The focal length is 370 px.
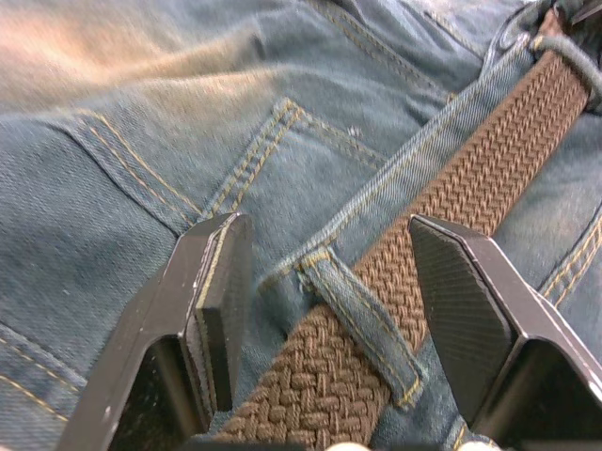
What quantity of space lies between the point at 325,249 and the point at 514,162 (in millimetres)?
96

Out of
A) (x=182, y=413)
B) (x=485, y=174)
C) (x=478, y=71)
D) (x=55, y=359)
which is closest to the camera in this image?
(x=182, y=413)

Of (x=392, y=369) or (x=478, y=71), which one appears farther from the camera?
(x=478, y=71)

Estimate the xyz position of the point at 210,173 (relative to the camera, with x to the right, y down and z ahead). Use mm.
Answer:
(-32, -19, 135)

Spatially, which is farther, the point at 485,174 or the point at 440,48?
the point at 440,48

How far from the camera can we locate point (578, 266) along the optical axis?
0.147 m

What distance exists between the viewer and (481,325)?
0.209ft

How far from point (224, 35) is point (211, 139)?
7.3 cm

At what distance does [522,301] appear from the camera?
6.1 cm

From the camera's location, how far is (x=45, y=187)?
10.7cm

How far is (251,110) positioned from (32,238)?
93mm

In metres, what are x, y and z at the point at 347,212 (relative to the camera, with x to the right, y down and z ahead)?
(0.018, -0.004, 0.138)

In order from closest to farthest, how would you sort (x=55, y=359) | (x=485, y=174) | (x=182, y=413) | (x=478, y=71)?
(x=182, y=413) → (x=55, y=359) → (x=485, y=174) → (x=478, y=71)

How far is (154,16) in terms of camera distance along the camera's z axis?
0.185m

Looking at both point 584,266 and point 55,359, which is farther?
point 584,266

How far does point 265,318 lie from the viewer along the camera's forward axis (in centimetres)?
11.6

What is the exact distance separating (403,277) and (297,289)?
0.034 meters

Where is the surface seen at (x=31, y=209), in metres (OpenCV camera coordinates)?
(-0.075, -0.004, 0.102)

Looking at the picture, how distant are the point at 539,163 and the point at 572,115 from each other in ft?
0.141

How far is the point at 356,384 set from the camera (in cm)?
9.8

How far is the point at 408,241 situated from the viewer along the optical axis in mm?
125

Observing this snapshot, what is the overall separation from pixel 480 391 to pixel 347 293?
0.048m

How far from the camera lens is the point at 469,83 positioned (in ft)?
0.641
